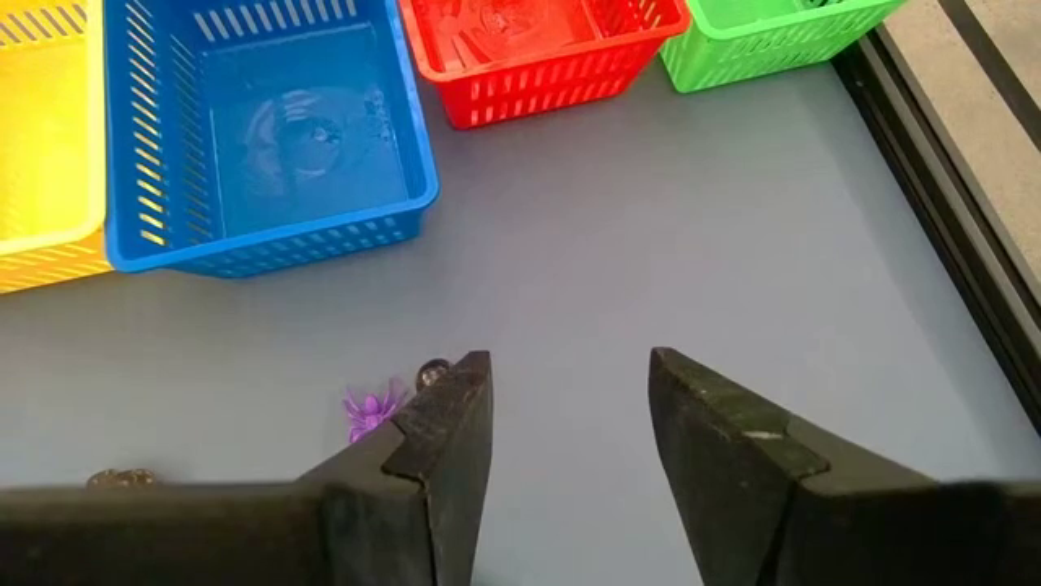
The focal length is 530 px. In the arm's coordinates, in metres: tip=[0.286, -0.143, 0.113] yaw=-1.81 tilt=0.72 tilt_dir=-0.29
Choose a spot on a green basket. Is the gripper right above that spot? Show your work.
Green basket: at (750, 38)
Going straight down, the gripper lands at: (531, 438)
Gap right in the image: about 0.091 m
Gap up in the image: about 0.159 m
Image right, in the arm's axes = (cos(yaw), sin(yaw)) = (cos(-1.81), sin(-1.81)) = (-0.237, -0.972)
Image up, in the arm's axes = (-sin(yaw), cos(yaw)) = (0.972, -0.237)
Move = gap right * image right + gap up * image up = 0.091 * (-0.237, -0.972) + 0.159 * (0.972, -0.237) = (0.133, -0.126) m
Goal = tip + move = (0.286, -0.143) + (0.133, -0.126) = (0.419, -0.269) m
Distance to move = sqrt(0.133^2 + (-0.126)^2) = 0.183 m
Lined up (within 0.02 m)? 0.183 >= 0.02, so no
